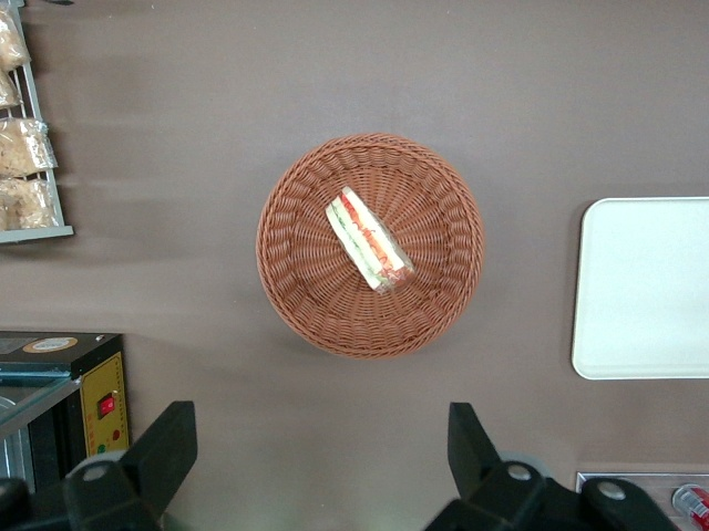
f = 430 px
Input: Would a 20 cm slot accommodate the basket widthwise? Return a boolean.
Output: false
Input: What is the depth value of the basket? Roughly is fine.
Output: 60 cm
